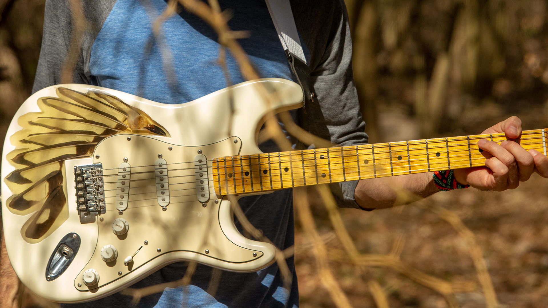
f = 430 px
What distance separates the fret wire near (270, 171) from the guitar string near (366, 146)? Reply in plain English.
They're about 14.5 cm apart.
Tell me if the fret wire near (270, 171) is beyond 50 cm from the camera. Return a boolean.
True
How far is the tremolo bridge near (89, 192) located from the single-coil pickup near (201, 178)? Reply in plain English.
About 15.4 cm, straight-line.
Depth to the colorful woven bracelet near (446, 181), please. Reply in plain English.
Looks like 66.7 cm.
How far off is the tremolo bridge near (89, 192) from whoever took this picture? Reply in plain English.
60.0 cm or so.
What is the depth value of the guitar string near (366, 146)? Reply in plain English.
Its depth is about 63.4 cm.
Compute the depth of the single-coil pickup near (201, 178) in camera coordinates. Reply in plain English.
61.8 cm from the camera.
